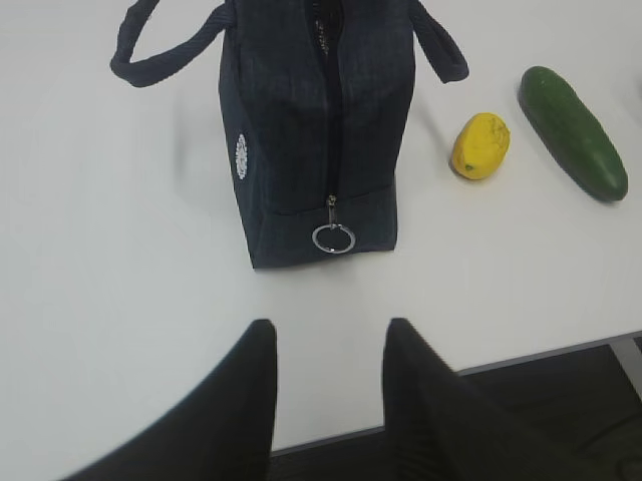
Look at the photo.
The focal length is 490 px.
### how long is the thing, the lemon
approximately 7.1 cm

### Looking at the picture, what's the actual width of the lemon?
approximately 4.9 cm

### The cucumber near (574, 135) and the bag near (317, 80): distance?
approximately 32.3 cm

